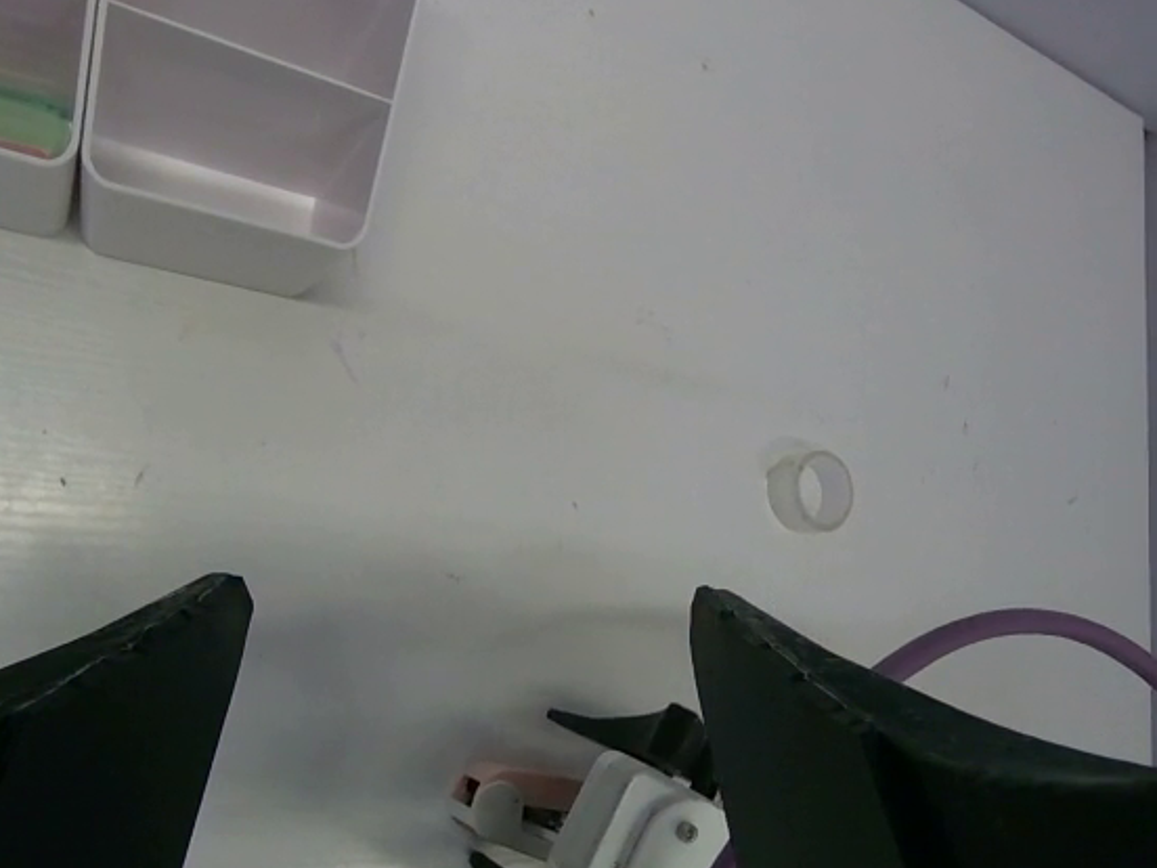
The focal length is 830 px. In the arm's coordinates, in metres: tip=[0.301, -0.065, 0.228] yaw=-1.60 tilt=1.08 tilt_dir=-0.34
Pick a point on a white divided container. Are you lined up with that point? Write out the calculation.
White divided container: at (225, 225)
Going straight down, the gripper lands at: (225, 599)
Offset right in the image ~ -0.019 m
Offset up in the image ~ 0.129 m
Image right, in the arm's axes = (cos(yaw), sin(yaw)) = (cos(-1.60), sin(-1.60)) = (-0.029, -1.000)
Image up, in the arm's axes = (-sin(yaw), cos(yaw)) = (1.000, -0.029)
Move = offset right * image right + offset up * image up = -0.019 * (-0.029, -1.000) + 0.129 * (1.000, -0.029) = (0.130, 0.015) m
New position = tip + move = (0.301, -0.065) + (0.130, 0.015) = (0.431, -0.050) m
Length of the move = sqrt(0.130**2 + 0.015**2) = 0.131 m
Lined up (within 0.02 m)? 0.131 >= 0.02, so no
